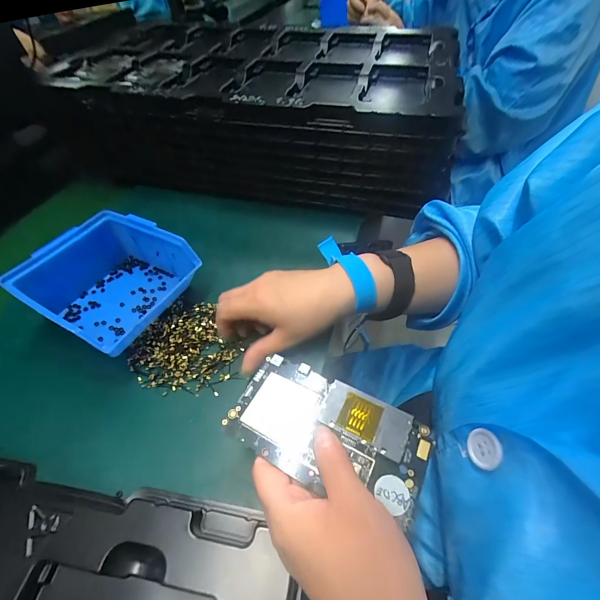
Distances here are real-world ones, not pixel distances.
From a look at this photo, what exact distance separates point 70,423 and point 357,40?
693 mm

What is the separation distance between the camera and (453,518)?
0.169 m

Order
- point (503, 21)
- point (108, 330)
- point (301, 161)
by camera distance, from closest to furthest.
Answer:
point (108, 330) → point (301, 161) → point (503, 21)

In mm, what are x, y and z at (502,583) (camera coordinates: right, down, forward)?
(87, 122, 131)

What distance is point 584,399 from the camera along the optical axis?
140 millimetres

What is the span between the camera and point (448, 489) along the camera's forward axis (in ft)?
0.586

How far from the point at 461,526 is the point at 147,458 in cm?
22.1

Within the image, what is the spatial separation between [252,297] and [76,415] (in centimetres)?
18.3

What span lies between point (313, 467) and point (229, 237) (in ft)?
1.068

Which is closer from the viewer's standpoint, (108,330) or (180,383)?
(180,383)

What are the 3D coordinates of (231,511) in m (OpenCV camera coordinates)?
(-0.049, 0.150, 0.216)

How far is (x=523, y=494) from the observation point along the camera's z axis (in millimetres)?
141

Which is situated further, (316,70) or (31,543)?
(316,70)

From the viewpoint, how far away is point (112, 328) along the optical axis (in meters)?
0.311

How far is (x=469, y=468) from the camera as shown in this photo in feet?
0.548

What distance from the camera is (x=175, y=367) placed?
0.283m

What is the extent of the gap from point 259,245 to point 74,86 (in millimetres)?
307

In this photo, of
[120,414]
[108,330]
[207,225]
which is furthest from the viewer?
[207,225]

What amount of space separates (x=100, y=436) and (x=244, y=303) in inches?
6.35

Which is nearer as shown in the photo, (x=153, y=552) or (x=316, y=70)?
(x=153, y=552)

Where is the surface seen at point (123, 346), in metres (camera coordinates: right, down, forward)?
(-0.173, 0.046, 0.300)

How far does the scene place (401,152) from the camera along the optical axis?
334 mm

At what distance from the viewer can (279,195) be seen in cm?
42.2
